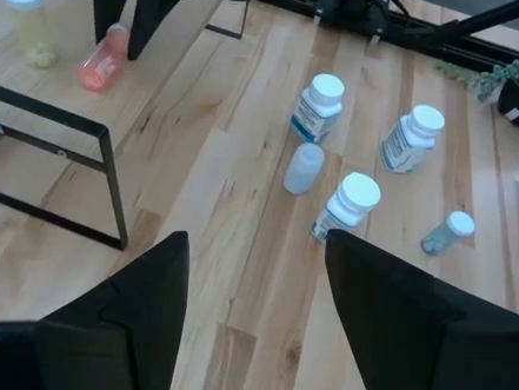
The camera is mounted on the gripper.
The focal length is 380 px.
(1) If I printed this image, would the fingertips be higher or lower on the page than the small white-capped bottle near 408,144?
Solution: Lower.
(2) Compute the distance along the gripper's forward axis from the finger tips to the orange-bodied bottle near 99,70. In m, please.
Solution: Approx. 0.227 metres.
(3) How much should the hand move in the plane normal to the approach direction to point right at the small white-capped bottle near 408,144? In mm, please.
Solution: Right 216 millimetres and down 59 millimetres.
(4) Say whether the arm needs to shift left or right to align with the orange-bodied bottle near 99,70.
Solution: Left.
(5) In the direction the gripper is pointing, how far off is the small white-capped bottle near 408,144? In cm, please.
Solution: Approx. 35.5 centimetres.
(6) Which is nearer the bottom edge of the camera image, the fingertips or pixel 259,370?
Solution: Pixel 259,370.
